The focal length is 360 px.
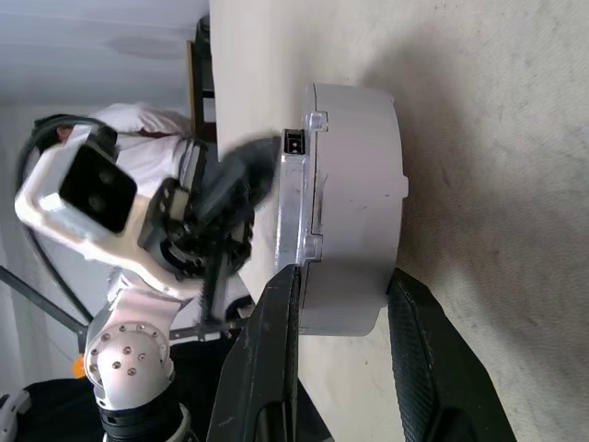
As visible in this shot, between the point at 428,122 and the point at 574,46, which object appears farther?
the point at 428,122

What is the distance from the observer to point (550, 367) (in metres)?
0.080

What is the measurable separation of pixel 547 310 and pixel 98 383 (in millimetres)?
275

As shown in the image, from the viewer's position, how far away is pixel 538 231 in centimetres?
8.0

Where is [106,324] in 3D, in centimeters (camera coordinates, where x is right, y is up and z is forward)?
(-13.0, -7.3, 25.5)

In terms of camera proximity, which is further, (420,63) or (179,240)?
(179,240)

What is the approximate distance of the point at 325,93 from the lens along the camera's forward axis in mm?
101

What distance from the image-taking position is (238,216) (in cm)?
17.7

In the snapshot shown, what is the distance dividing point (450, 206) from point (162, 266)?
157mm

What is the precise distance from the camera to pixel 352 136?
0.093 meters

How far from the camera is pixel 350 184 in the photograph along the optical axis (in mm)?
90

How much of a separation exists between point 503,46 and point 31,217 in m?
0.193

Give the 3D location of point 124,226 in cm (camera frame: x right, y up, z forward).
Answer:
(-9.0, -0.3, 19.8)

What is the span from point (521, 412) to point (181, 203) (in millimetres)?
166

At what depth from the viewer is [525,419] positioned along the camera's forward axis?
0.286ft

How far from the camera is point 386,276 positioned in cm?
9.2

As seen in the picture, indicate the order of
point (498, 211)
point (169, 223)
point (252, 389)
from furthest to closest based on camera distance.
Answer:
point (169, 223) > point (498, 211) > point (252, 389)

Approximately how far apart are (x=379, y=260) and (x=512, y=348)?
0.039 m

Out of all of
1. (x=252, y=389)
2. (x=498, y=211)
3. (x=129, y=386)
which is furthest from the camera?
(x=129, y=386)

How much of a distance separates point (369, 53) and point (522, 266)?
0.097 meters

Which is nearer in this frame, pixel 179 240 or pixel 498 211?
pixel 498 211

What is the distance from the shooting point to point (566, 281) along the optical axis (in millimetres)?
75

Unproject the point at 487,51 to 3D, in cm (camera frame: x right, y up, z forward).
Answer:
(4.8, 4.2, 8.8)
